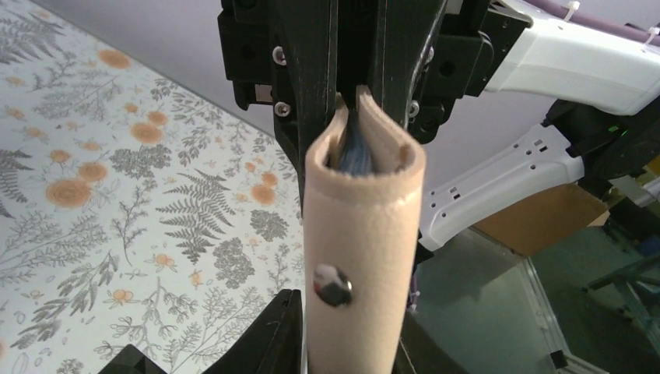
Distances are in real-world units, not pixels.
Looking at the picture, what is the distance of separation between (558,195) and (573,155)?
1.586ft

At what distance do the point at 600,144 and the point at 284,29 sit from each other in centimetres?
36.6

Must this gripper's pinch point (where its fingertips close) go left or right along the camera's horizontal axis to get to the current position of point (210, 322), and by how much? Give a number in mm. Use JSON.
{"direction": "left", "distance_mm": 138}

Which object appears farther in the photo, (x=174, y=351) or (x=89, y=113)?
(x=89, y=113)

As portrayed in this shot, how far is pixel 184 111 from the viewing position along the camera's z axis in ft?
1.870

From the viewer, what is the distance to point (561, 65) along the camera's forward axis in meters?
0.249

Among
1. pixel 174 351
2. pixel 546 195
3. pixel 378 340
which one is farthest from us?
pixel 546 195

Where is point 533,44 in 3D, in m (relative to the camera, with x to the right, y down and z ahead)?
(0.138, -0.096, 0.228)

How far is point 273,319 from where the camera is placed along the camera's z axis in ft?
0.244

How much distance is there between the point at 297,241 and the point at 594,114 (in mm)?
399

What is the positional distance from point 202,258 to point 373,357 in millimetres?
399

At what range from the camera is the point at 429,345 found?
0.204ft

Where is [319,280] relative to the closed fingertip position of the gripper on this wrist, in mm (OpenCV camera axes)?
(-4, -18, -36)

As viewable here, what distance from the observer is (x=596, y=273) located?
337.4 centimetres

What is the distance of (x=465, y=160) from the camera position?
0.741 m

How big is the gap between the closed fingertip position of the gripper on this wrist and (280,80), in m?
0.084

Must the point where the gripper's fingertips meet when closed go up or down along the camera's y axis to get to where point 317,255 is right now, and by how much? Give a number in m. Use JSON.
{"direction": "up", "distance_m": 0.022}

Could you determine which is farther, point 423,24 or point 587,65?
point 587,65

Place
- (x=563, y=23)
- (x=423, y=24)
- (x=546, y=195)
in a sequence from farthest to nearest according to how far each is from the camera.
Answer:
1. (x=546, y=195)
2. (x=563, y=23)
3. (x=423, y=24)

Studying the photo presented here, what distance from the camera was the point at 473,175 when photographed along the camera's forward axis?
40.1cm

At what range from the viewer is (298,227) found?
1.775 ft

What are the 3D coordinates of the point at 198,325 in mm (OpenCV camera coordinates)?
(-146, 153, 367)

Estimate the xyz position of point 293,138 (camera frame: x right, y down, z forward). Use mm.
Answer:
(-14, -17, 122)

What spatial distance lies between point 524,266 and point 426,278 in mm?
405

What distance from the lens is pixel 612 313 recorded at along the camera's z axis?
2977mm

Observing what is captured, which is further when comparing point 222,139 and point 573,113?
point 222,139
